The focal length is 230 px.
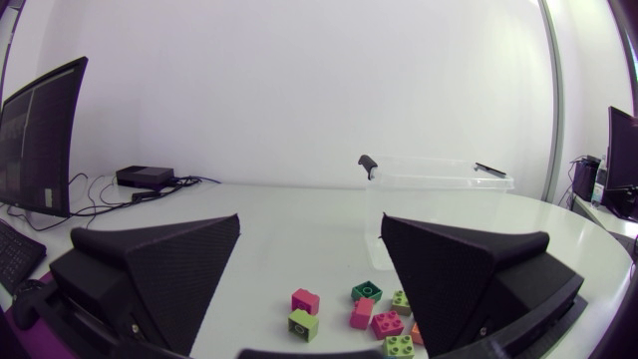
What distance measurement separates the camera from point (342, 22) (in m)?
0.704

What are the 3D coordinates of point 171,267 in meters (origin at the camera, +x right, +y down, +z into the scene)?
(-0.041, 0.031, 0.053)

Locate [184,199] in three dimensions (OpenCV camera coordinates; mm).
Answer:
(-382, 114, 613)

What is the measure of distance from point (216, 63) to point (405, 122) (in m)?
0.728

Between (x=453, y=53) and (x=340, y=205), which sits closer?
(x=340, y=205)

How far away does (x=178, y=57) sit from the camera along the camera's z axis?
71.5 cm

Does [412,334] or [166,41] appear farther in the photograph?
[166,41]

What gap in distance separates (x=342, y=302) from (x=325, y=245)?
0.161 m

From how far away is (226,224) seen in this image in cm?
8.9

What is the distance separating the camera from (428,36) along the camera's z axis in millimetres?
706

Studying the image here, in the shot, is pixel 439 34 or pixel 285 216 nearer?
pixel 285 216

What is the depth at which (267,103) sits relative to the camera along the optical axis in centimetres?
75.7

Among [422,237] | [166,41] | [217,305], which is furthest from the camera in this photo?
[166,41]

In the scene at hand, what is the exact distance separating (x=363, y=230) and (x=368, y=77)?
0.529 metres

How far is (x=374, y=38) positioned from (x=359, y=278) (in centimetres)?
76.7

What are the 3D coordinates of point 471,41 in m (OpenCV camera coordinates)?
(0.708, -0.533, 0.697)

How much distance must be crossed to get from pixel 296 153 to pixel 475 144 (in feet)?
2.496

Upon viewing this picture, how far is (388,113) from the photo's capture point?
0.767m

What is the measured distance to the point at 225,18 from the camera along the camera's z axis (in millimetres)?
691

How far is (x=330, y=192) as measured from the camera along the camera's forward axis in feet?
2.499

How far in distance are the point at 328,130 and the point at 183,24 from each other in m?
0.735

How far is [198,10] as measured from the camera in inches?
26.68

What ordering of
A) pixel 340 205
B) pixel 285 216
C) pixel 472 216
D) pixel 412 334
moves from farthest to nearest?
pixel 340 205 → pixel 285 216 → pixel 472 216 → pixel 412 334
